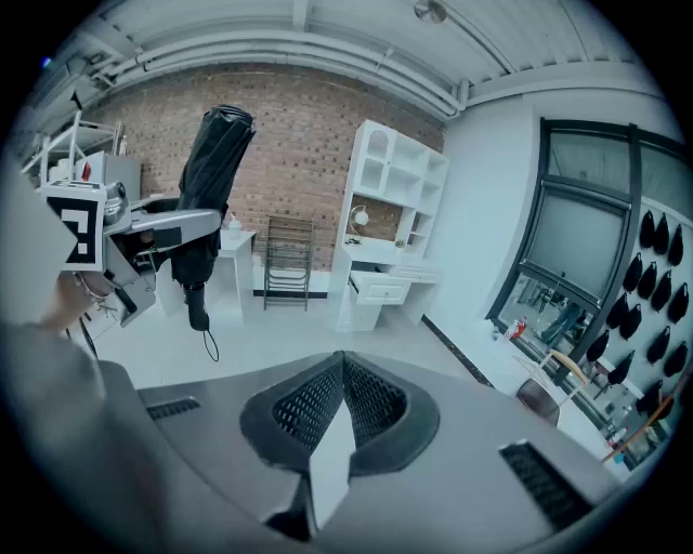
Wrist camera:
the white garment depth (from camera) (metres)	White garment not found.
umbrella position in the image	(212,162)
deeper of the surface at (454,219) and the surface at (483,359)	surface at (454,219)
estimated 3D distance, the surface at (382,272) to the surface at (408,157) (metres)	1.26
